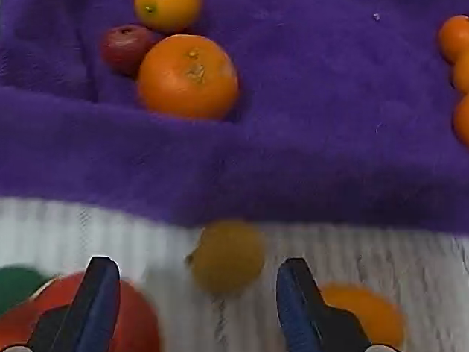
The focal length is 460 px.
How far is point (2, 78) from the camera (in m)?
0.143
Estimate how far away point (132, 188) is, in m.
0.157
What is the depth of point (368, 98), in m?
0.239
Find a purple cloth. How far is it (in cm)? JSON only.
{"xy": [339, 128], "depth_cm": 21.7}
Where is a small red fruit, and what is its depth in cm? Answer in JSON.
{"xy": [124, 47], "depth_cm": 19.3}
